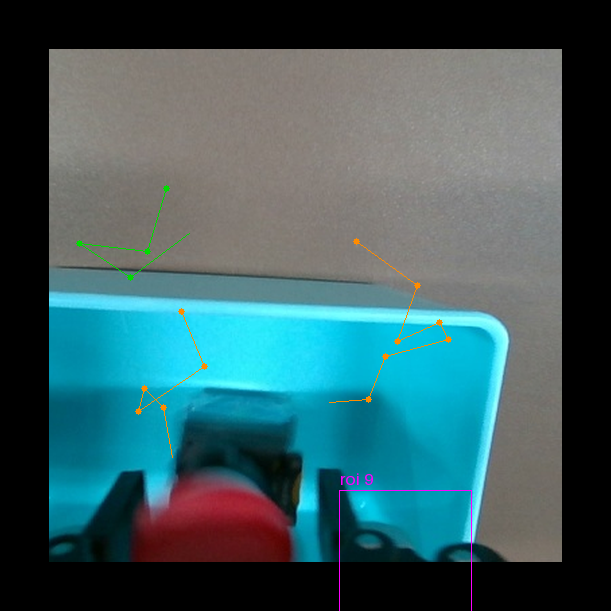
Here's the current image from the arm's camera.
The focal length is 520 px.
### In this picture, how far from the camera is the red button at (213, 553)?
123 mm

